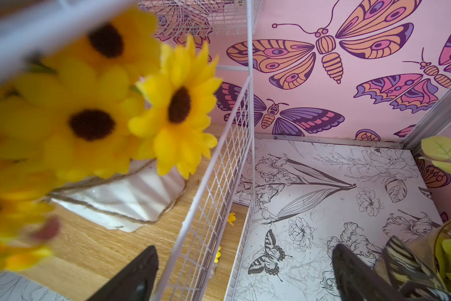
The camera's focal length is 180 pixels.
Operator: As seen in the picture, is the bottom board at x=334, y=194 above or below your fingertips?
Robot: above
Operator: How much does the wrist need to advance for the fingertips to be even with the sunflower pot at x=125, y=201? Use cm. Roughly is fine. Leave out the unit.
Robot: 4
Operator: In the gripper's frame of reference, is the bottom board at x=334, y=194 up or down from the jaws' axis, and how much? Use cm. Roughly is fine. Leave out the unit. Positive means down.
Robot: 18
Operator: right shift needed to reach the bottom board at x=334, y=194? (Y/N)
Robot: Y
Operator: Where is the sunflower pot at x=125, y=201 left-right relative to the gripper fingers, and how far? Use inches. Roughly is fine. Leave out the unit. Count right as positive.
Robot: -3
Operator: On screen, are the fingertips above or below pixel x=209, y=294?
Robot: above
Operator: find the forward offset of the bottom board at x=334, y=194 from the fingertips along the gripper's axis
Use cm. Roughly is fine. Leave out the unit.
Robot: 28
